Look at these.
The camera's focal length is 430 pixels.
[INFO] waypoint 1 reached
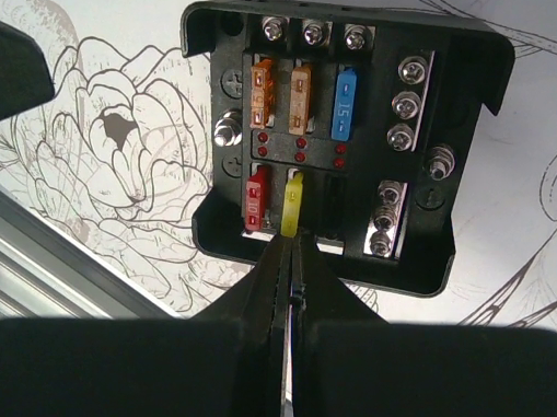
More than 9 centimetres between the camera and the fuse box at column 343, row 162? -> yes
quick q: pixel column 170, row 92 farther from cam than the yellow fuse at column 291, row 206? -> yes
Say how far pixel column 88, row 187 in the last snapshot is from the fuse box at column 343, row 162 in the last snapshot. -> 13 centimetres
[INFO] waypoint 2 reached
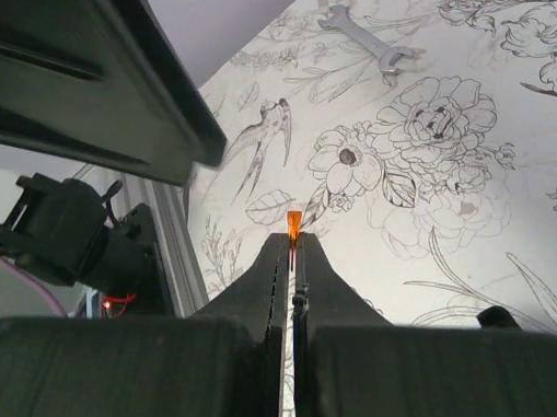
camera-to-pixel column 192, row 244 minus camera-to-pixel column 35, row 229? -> 9 centimetres
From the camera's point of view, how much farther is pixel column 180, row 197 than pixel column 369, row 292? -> 21 centimetres
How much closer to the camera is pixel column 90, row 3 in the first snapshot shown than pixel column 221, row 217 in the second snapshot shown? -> 31 centimetres
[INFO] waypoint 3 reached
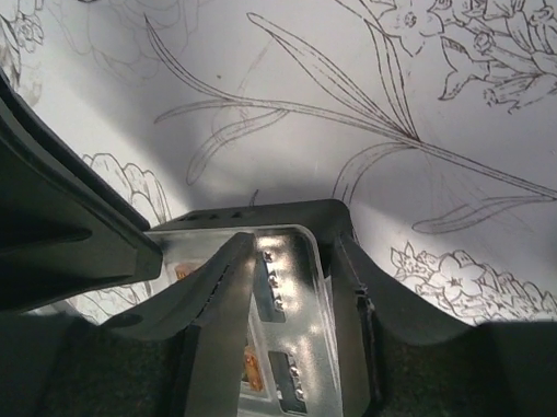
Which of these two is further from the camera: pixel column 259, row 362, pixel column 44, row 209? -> pixel column 259, row 362
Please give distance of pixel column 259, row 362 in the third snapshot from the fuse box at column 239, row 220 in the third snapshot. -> 5 centimetres
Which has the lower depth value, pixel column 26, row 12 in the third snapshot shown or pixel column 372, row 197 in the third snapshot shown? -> pixel column 372, row 197 in the third snapshot shown
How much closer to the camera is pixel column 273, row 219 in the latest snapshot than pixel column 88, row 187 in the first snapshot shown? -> 5 centimetres
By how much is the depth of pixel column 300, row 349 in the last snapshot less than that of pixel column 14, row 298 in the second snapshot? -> 47 centimetres
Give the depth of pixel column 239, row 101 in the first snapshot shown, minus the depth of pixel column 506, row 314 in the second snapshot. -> -10 centimetres
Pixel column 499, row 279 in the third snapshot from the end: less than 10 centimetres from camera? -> no
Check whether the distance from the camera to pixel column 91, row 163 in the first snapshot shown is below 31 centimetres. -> yes
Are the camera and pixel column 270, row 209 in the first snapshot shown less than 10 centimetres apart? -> no
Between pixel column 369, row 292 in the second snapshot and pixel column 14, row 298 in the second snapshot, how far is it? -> 54 centimetres
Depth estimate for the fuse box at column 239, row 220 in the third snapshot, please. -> 16 centimetres
